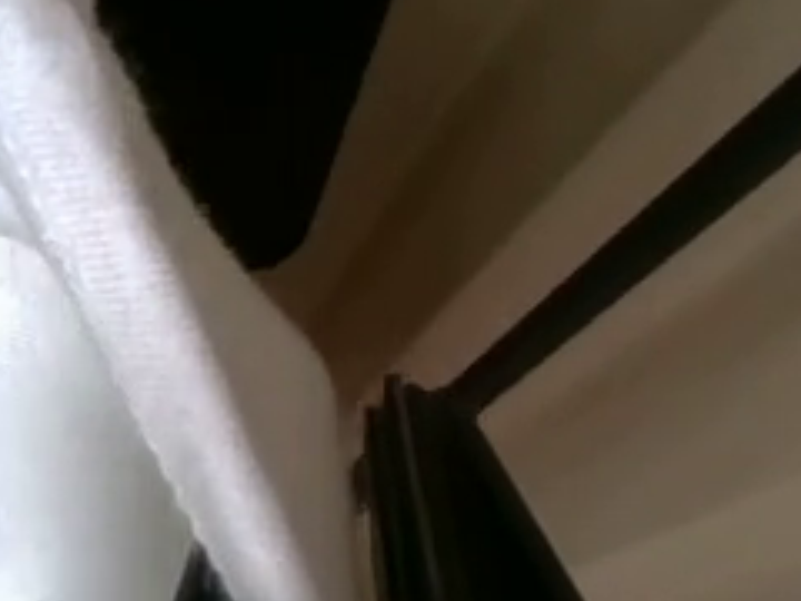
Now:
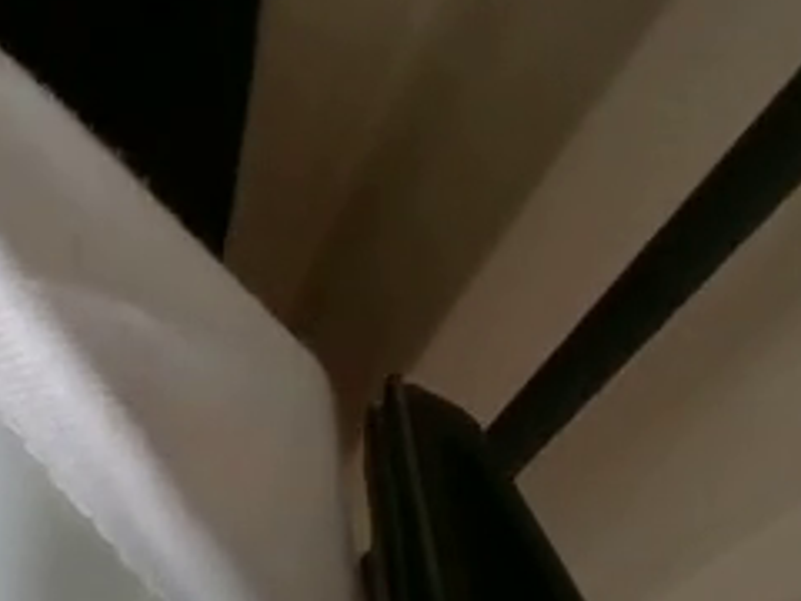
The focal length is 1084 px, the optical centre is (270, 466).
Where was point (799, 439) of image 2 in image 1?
out of view
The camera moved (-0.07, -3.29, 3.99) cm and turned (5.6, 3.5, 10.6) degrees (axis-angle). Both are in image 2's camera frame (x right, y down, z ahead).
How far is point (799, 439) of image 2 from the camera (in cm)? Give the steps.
Match in image 1: out of view, so can't triangulate
Estimated depth ≈ 62.1 cm
